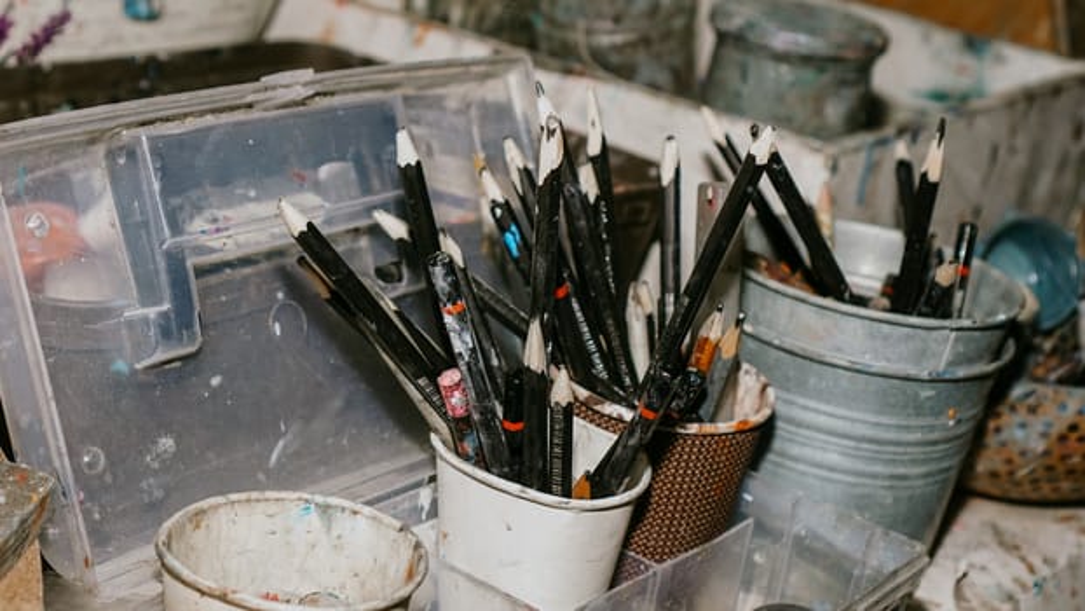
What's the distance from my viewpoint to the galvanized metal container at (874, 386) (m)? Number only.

0.716

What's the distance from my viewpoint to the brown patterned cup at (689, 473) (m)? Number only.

0.666

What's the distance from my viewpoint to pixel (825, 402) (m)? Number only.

0.726

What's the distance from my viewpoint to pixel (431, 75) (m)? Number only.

0.725

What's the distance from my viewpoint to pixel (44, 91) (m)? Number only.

0.865

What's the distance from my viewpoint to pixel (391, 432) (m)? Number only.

0.725

